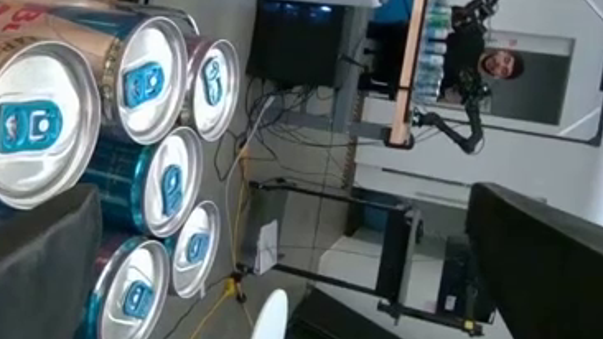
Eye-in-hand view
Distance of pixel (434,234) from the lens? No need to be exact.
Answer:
Approx. 388 cm.
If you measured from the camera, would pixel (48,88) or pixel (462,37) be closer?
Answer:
Pixel (48,88).
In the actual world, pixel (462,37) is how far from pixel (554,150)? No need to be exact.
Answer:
Approx. 133 cm.
